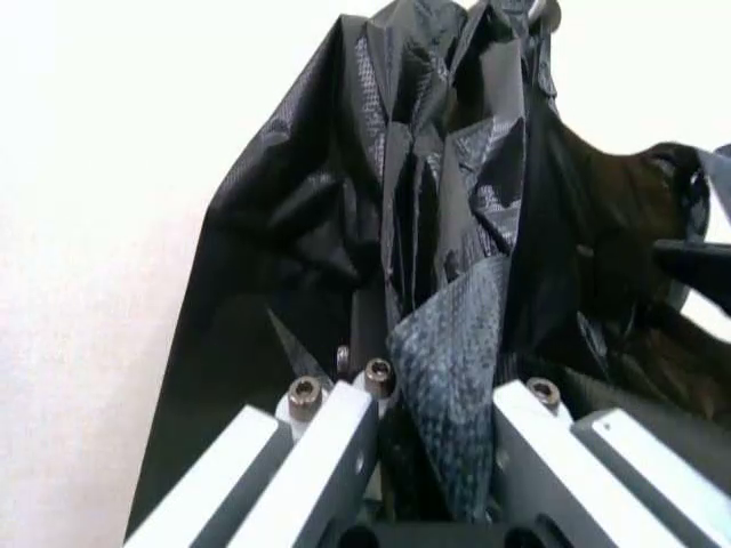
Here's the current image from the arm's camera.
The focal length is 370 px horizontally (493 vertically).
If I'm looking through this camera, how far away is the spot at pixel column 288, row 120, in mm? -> 138
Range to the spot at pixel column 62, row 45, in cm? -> 19.7
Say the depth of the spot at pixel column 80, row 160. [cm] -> 20.4
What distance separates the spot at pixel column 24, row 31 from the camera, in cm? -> 19.3
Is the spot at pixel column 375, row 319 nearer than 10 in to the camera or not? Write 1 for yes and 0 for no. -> 1
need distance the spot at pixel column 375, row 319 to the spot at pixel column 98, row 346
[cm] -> 18.5
